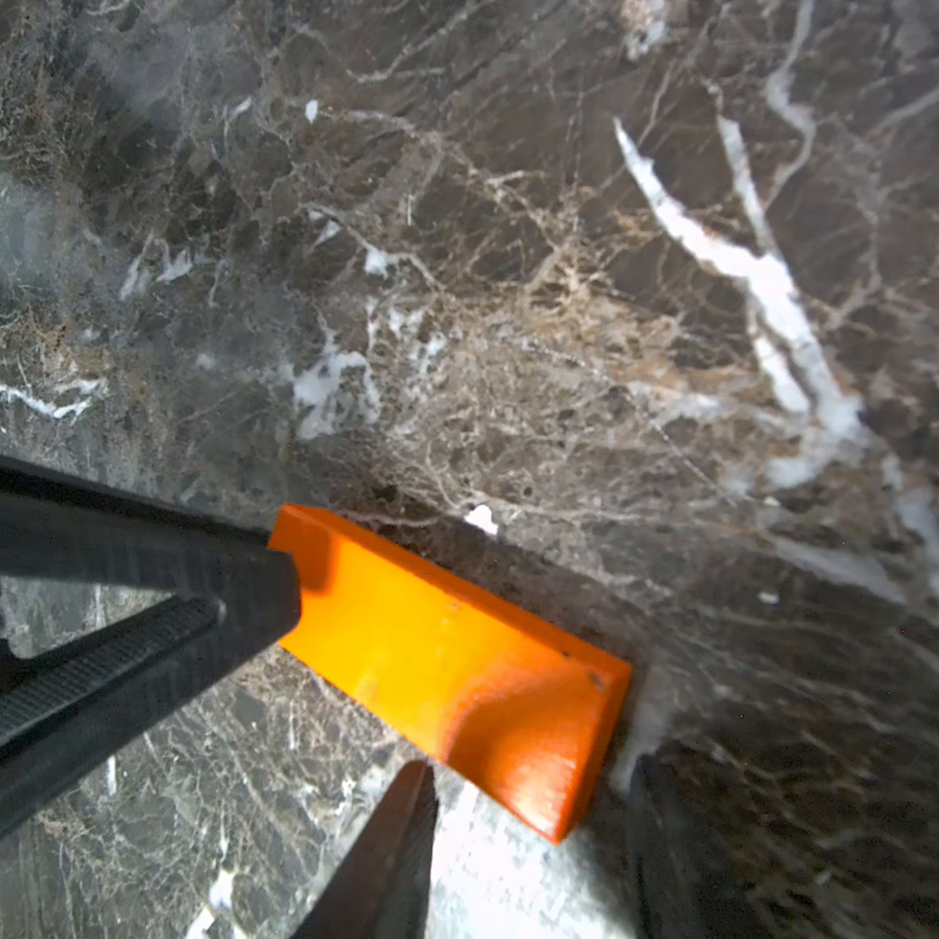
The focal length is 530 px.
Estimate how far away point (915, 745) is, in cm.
8.1
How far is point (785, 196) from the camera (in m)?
0.10
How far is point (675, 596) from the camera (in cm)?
9.9
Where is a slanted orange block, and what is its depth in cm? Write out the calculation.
Position in the image: (491, 689)
Opposite edges: (397, 729), (472, 585)
Size in pixels = √((472 − 397)² + (729 − 585)²) = 162 px
Real size ≈ 3.1 cm
Depth = focal length × real size / size in pixels = 530 × 3.1 / 162 = 10.1 cm
